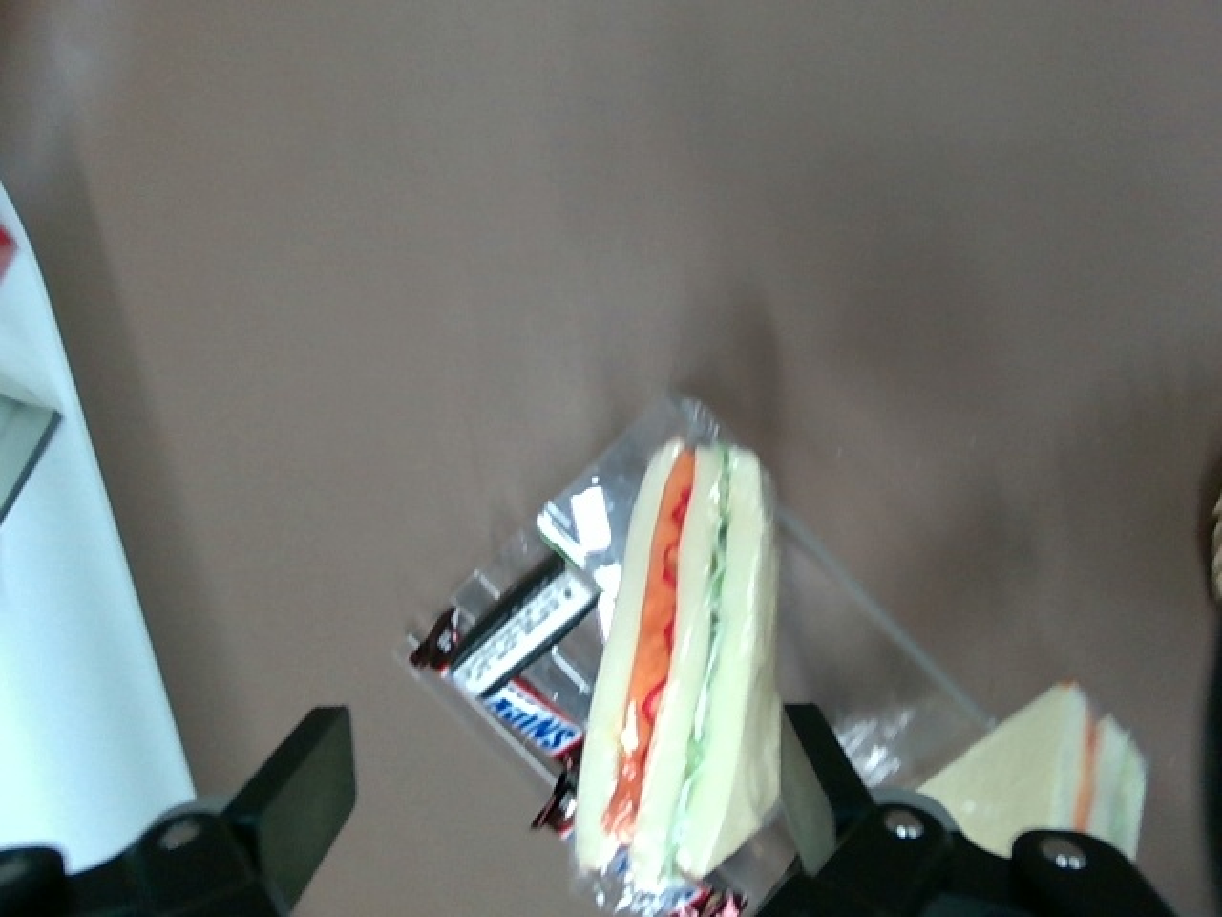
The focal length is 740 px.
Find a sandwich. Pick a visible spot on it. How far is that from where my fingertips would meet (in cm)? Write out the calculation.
Where the fingertips would meet: pixel (573, 712), depth ≈ 15.5 cm
Sandwich: pixel (680, 755), depth ≈ 23.0 cm
Forward = object depth - fingertip depth = 23.0 - 15.5 = 7.5 cm
Right of the fingertips ≈ 2.9 cm
Down from the fingertips ≈ 3.9 cm
Distance = sqrt(forward^2 + right^2 + down^2) = sqrt(7.5^2 + 2.9^2 + 3.9^2) = 8.9 cm
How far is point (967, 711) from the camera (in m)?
0.46
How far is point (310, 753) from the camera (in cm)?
12.0
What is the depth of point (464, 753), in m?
0.49
